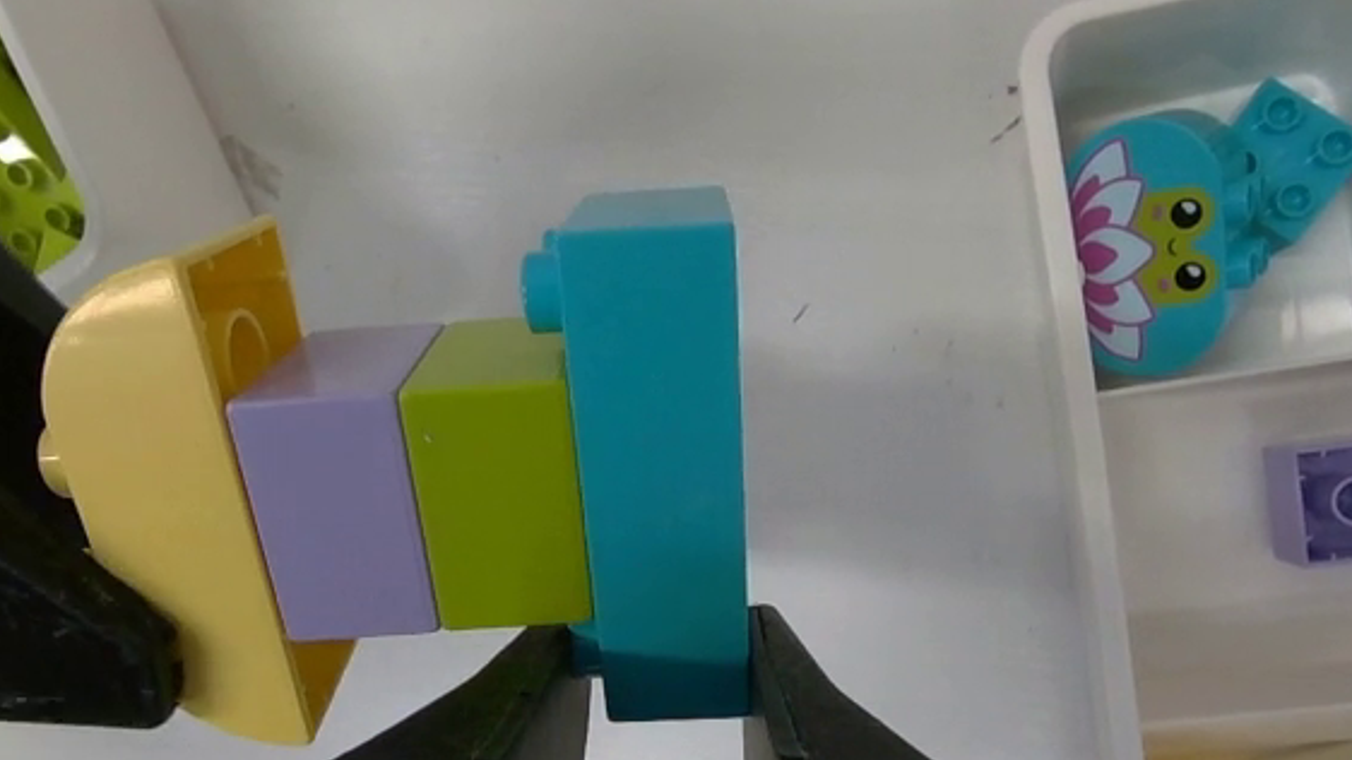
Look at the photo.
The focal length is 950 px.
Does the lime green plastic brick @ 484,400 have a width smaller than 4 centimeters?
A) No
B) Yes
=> B) Yes
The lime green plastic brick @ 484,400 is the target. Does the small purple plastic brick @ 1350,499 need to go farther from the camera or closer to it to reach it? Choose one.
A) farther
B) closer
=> B) closer
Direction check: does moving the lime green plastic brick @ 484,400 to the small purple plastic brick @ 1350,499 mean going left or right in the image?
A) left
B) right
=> B) right
